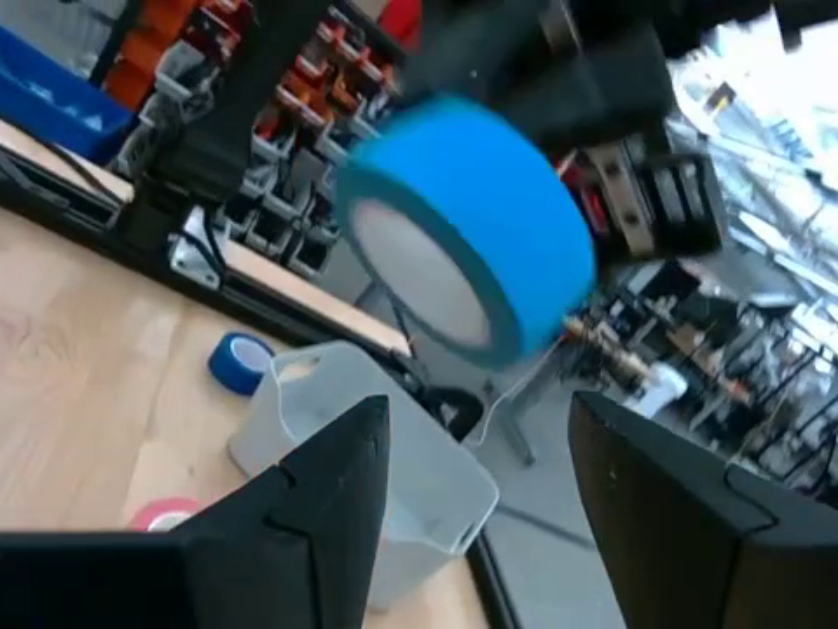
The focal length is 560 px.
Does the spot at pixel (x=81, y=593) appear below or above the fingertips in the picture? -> below
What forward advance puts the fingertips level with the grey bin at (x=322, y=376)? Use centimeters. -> 36.3
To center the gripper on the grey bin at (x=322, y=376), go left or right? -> left
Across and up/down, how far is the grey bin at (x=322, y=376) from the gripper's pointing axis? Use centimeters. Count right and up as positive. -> (-10.4, -17.3)
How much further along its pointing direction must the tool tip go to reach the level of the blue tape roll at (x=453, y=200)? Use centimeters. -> 1.1
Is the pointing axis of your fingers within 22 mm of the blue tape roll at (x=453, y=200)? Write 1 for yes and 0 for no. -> 0
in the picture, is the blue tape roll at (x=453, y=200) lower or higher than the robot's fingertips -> higher
